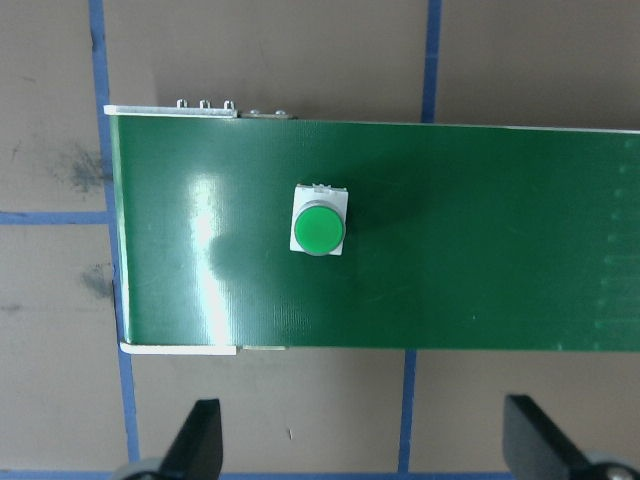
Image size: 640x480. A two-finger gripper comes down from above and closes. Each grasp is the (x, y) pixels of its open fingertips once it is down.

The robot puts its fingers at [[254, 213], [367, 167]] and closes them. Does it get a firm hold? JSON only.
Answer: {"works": false, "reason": "slips"}

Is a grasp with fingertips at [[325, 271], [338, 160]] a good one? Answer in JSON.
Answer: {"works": true}

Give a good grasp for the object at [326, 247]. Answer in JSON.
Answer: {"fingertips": [[274, 213], [364, 217]]}

